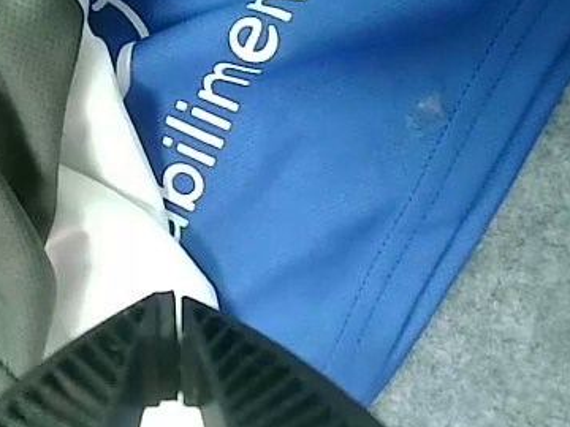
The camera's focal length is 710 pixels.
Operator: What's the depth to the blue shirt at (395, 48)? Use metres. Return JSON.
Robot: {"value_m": 0.200}
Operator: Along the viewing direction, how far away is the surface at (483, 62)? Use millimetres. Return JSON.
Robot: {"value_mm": 202}
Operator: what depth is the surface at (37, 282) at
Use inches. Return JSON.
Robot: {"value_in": 7.4}
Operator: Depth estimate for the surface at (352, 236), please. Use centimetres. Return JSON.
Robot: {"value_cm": 21.7}
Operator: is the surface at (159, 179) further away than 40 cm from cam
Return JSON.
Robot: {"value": false}
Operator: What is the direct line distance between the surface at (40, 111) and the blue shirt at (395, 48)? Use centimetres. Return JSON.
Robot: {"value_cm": 9.7}
